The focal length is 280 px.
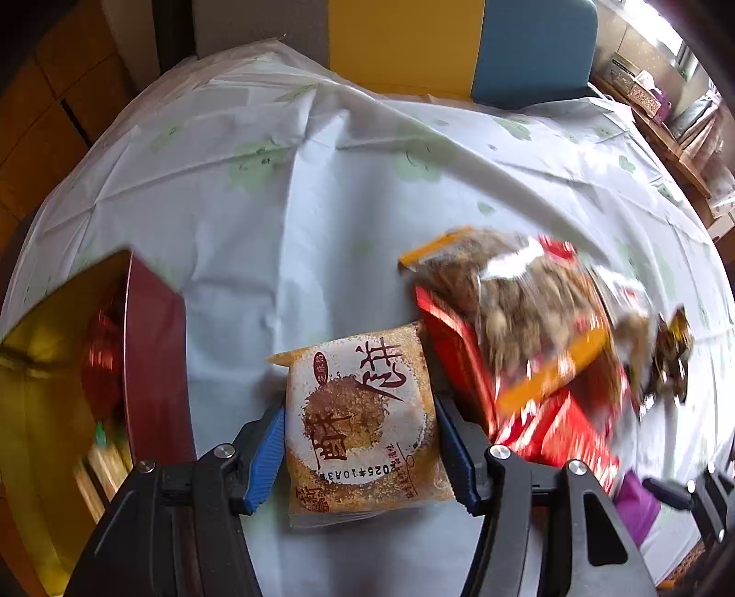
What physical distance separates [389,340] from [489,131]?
23.4cm

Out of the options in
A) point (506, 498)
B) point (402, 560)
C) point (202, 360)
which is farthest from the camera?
point (202, 360)

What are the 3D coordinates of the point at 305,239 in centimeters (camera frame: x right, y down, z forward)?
(-3.2, -4.6, 15.4)

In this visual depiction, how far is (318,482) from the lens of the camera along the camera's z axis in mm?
92

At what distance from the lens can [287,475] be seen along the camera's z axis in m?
0.116

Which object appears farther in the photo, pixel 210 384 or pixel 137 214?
pixel 137 214

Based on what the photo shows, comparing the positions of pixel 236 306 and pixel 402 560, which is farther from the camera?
pixel 236 306

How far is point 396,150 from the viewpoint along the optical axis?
179 millimetres

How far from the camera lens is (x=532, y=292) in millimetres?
113

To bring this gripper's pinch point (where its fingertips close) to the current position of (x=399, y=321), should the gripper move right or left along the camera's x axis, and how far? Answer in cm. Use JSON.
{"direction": "right", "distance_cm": 1.9}

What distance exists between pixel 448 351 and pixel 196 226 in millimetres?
173

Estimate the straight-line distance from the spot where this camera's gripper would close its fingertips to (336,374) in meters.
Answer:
0.030

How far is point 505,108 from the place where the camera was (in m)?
0.547

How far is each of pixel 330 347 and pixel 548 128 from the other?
697mm

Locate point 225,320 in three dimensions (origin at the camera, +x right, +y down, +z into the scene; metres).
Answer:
(-0.073, 0.000, 0.139)

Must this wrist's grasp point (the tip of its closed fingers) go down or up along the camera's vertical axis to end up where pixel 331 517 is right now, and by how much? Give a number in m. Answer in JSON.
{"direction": "down", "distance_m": 0.044}

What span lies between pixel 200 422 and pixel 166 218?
0.151 meters

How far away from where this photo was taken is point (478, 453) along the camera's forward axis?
0.074 metres

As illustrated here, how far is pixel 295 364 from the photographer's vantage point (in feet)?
0.363

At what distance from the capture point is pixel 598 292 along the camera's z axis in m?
0.144

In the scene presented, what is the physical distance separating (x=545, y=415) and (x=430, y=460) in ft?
0.219

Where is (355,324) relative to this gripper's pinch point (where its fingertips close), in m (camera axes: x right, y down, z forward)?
(-0.002, -0.033, 0.010)

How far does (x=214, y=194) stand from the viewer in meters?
0.169

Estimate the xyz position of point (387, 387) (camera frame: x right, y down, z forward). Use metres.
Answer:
(0.010, 0.025, 0.102)

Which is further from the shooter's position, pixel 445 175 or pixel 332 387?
pixel 445 175

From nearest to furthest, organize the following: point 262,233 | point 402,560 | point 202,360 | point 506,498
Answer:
point 506,498, point 402,560, point 202,360, point 262,233

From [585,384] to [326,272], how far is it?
0.159 m
